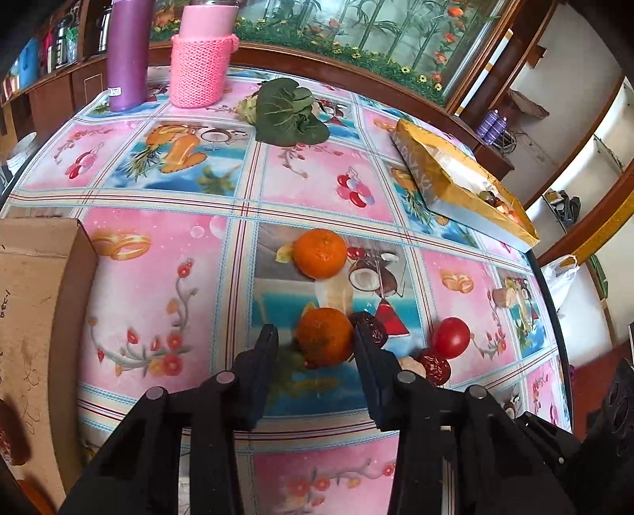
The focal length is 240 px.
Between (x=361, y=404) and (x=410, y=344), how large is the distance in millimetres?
58

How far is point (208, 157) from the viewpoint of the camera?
0.635ft

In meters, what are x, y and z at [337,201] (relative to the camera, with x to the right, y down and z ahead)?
(0.020, -0.058, 0.211)

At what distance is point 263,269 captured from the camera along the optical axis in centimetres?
15.4

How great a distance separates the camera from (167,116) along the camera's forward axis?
21.6 cm

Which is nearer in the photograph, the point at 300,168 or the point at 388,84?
the point at 300,168

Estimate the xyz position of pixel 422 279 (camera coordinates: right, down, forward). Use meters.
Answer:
(0.092, 0.011, 0.196)

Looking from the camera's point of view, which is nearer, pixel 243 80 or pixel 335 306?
pixel 335 306

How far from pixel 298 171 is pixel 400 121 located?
0.22m

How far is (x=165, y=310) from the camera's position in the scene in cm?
11.9

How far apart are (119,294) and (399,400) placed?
15.5cm

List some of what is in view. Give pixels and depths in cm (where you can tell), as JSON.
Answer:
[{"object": "cardboard box", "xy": [35, 301]}, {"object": "mottled orange", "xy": [325, 336], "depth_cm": 11.6}, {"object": "red tomato", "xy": [451, 337], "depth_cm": 14.6}, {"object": "green leaf", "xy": [291, 113], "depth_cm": 22.7}, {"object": "pink flask", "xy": [202, 59]}, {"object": "yellow box", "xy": [468, 186]}]

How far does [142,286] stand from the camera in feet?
0.39

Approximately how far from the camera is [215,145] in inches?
8.12

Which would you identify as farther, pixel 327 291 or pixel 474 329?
pixel 474 329

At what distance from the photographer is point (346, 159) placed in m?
0.26

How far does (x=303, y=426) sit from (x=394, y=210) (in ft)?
0.68

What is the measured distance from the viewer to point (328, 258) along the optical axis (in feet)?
0.48
